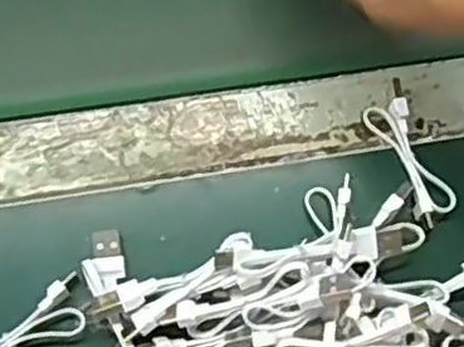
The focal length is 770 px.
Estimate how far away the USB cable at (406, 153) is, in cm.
37.7
